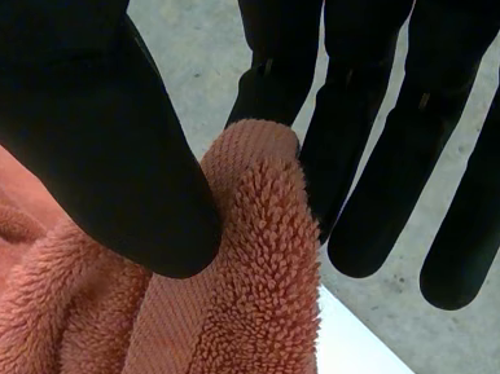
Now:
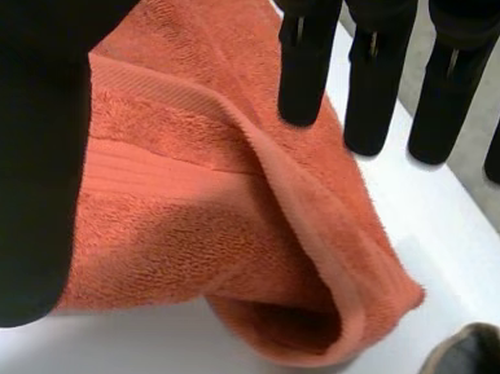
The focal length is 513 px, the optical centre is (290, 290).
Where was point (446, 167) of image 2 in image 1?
[400, 361]
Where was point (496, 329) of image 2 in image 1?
out of view
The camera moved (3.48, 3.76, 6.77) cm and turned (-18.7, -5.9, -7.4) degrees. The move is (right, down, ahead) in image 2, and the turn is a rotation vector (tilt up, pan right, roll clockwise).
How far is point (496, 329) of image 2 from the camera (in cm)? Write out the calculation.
Same point in image 1: out of view, so can't triangulate
Depth ≈ 31.5 cm
